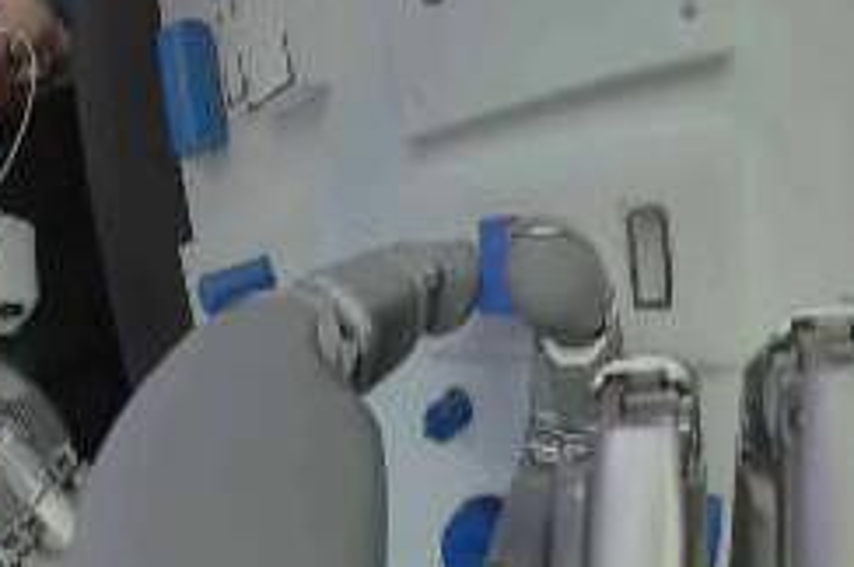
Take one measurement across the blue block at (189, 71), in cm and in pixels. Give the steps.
True size: about 6.1 cm
Edges: (182, 23), (201, 151)
Apparent size = sqrt((201 - 182)^2 + (151 - 23)^2) = 129 px
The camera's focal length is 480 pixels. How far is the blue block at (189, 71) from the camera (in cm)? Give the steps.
Distance from the camera = focal length * true size / apparent size = 480 * 6.1 / 129 = 22.7 cm
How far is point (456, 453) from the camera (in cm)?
20.4
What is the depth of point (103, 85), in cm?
40.6
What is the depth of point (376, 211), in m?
0.193
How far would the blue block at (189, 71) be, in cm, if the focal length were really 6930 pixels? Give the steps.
Distance from the camera = focal length * true size / apparent size = 6930 * 6.1 / 129 = 327.7 cm
